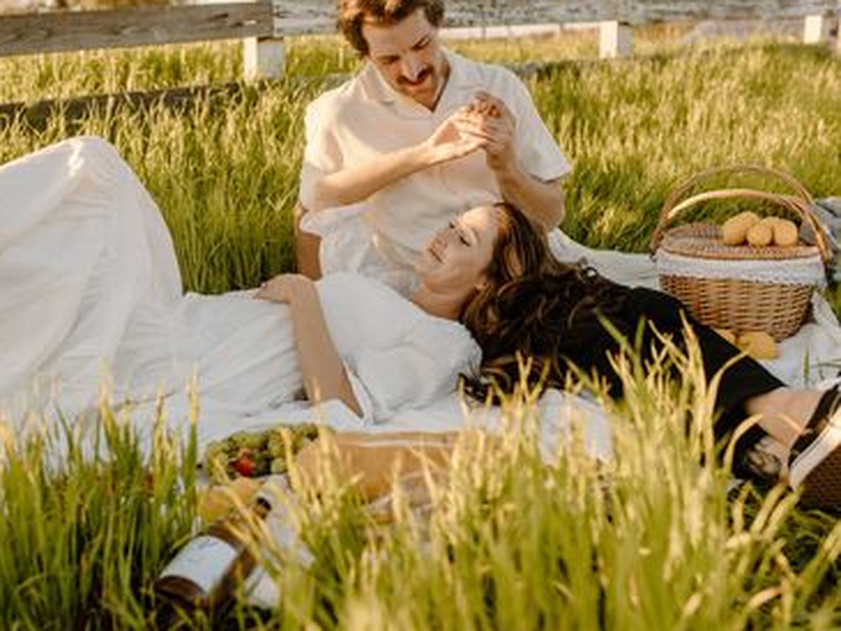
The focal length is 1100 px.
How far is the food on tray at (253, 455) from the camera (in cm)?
253.3
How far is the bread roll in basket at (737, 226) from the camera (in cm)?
374.6
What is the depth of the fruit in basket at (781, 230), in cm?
362.5
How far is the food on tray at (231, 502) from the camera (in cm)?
224.2
